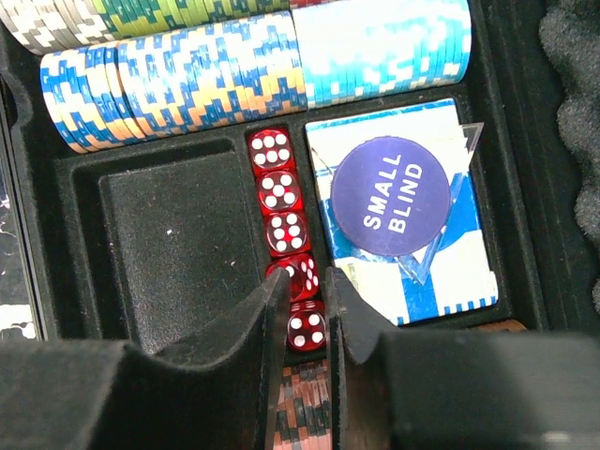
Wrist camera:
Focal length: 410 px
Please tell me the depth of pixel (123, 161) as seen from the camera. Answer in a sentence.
The distance from the camera to pixel (123, 161) is 179 millimetres.
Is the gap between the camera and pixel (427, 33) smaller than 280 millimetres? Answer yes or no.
yes
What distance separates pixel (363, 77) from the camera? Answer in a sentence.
Pixel (363, 77) is at a depth of 158 millimetres.
